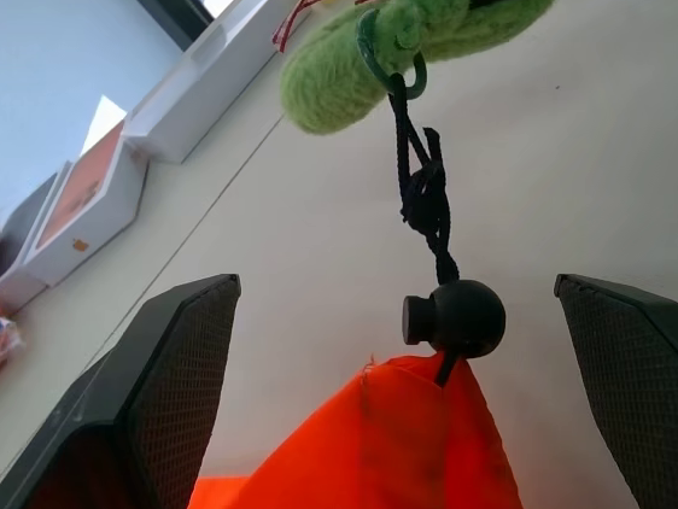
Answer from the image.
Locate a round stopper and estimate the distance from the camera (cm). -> (455, 317), 9.2 cm
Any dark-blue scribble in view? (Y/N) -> N
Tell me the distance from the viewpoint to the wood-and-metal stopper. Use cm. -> I can't spot any wood-and-metal stopper.
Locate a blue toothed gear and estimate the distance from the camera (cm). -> I can't find the blue toothed gear in this picture.
